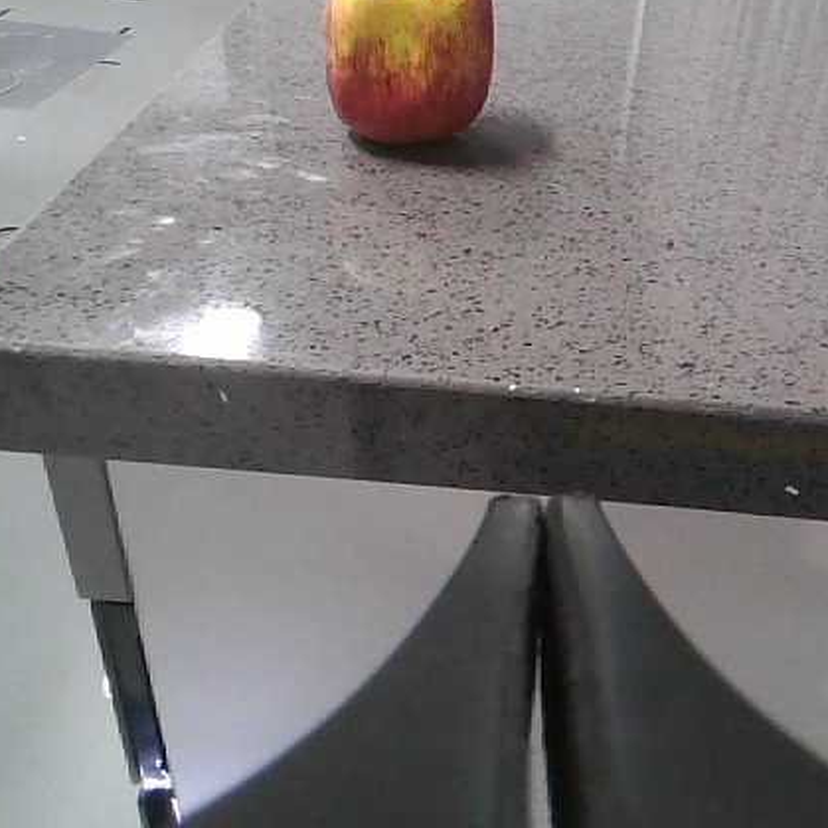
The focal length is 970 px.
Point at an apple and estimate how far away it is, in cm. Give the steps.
Pixel: (412, 52)
Endpoints: (327, 54), (493, 54)
Apparent size = 493 - 327 = 166 px
True size: about 6.4 cm
Depth = focal length * true size / apparent size = 970 * 6.4 / 166 = 37.4 cm
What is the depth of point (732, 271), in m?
0.340
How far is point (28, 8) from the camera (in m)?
3.077
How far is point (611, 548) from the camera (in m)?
0.102
